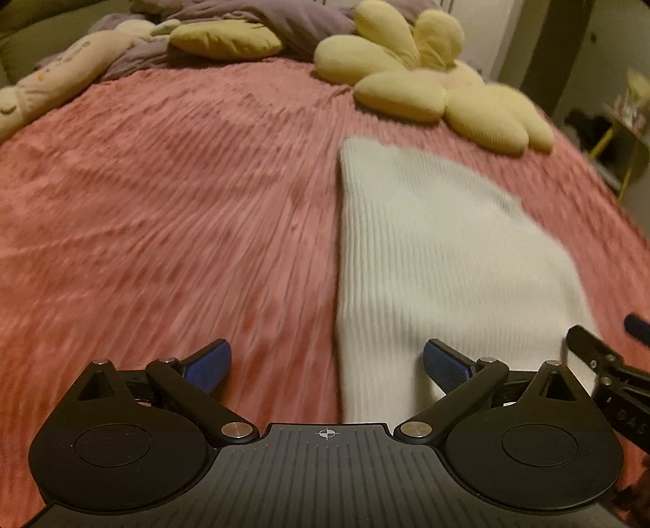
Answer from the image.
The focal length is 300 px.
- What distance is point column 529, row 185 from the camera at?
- roughly 35.8 centimetres
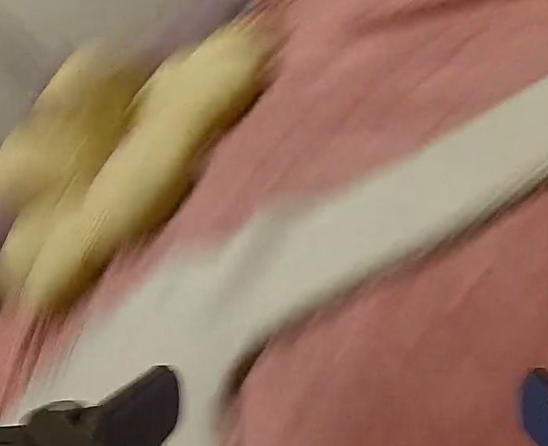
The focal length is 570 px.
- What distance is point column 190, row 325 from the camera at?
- roughly 40.2 centimetres
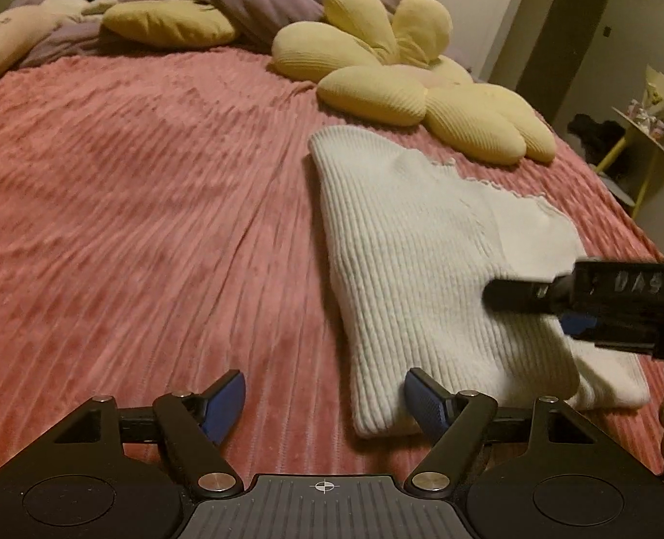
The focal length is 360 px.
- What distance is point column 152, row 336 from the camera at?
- roughly 16.5 centimetres
